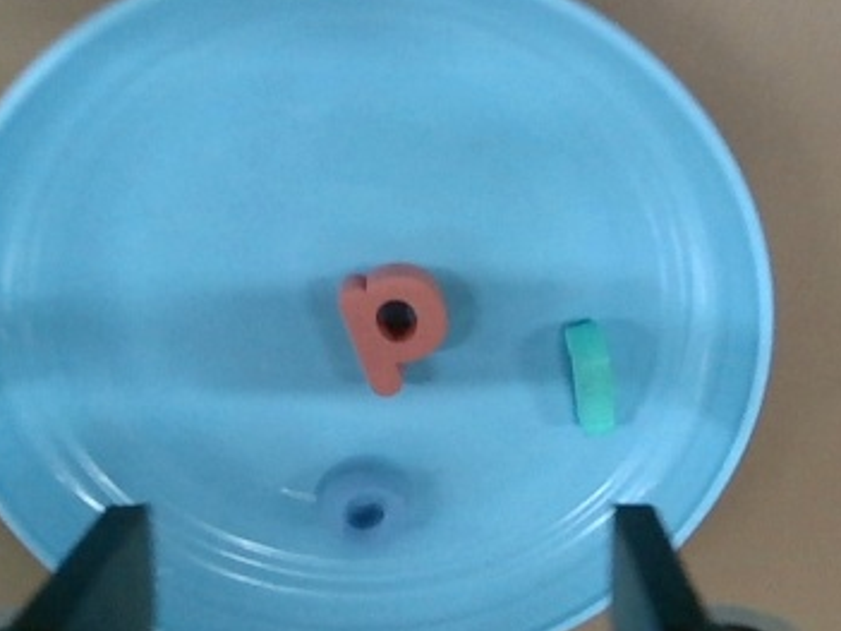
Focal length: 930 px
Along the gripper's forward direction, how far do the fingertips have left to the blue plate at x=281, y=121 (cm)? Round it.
6 cm
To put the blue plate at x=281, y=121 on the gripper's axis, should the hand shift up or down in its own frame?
up
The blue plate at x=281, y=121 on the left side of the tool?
yes
